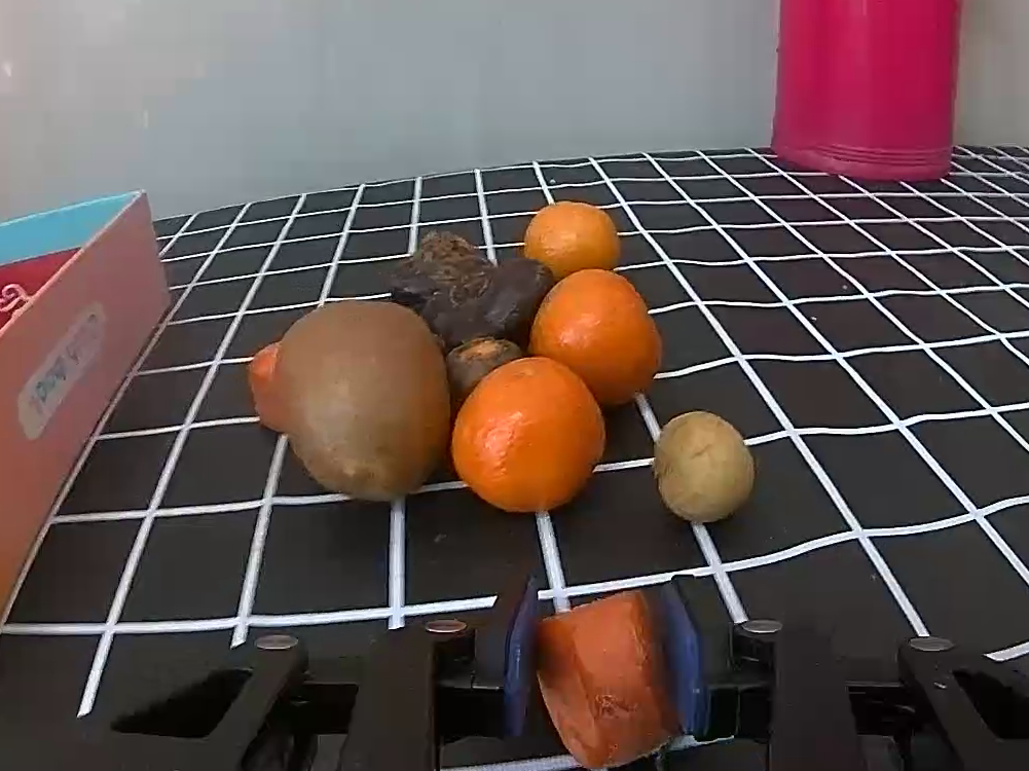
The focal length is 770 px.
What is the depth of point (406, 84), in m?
0.495
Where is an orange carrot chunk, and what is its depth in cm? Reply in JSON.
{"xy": [609, 683], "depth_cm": 11.8}
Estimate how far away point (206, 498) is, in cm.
21.0
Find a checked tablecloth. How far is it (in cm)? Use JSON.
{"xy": [963, 523], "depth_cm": 19.7}
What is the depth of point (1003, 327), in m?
0.298
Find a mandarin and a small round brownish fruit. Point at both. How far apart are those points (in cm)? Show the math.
Mandarin: at (528, 433), depth ≈ 19.0 cm
Small round brownish fruit: at (703, 467), depth ≈ 18.9 cm
Offset in the image plane ≈ 4.4 cm
Depth offset = 19.0 - 18.9 = 0.1 cm
Straight-line distance = √(offset in the image plane² + depth offset²) = √(4.4² + 0.1²) = 4.4 cm
